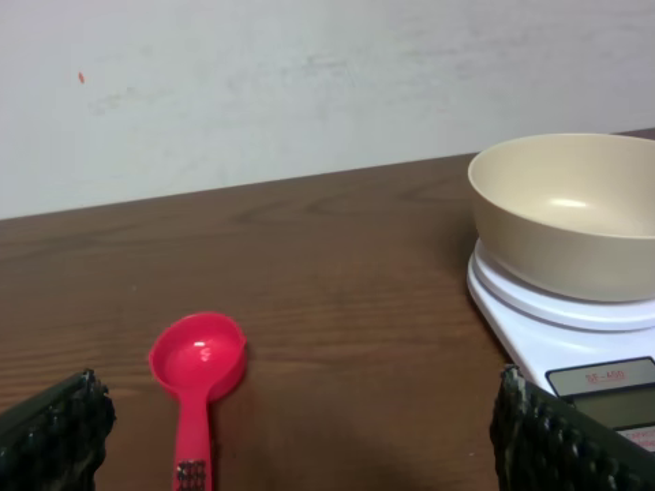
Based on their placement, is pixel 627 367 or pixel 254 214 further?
pixel 254 214

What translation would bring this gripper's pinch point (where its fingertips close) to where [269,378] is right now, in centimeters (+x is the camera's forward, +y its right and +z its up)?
(21.8, -3.6, -6.1)

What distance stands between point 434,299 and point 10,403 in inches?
13.12

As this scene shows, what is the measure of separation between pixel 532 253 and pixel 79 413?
269mm

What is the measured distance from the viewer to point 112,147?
1.848ft

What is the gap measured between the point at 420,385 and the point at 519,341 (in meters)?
0.070

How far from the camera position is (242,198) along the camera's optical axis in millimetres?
574

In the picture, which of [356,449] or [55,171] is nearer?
[356,449]

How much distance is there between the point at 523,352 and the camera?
0.288 metres

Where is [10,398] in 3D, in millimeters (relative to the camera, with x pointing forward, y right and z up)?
(313, -234, -113)

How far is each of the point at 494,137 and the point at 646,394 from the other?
0.443m

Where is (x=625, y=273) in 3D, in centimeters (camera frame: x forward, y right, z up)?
(26.3, 17.2, -1.6)

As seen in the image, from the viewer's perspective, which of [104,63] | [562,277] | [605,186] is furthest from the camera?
[104,63]

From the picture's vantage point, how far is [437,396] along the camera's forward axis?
289 mm

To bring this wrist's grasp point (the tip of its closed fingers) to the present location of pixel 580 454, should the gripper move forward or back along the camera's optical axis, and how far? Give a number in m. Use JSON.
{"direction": "back", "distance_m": 0.024}

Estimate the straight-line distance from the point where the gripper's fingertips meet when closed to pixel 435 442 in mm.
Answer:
198

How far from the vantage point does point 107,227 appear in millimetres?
539

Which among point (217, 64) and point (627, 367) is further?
point (217, 64)

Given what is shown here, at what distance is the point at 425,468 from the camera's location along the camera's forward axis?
0.249 m

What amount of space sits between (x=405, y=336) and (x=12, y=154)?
54.5 cm

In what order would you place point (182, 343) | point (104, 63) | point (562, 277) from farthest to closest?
point (104, 63) → point (182, 343) → point (562, 277)

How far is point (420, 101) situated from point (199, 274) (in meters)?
0.365

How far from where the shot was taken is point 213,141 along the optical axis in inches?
22.66

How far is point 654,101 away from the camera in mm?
635

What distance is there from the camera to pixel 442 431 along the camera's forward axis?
26.7cm

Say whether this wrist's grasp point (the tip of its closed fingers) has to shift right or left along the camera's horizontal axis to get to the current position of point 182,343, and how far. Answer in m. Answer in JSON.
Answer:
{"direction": "left", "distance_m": 0.101}

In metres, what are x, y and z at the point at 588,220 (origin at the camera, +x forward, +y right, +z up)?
(0.376, 0.216, 0.021)
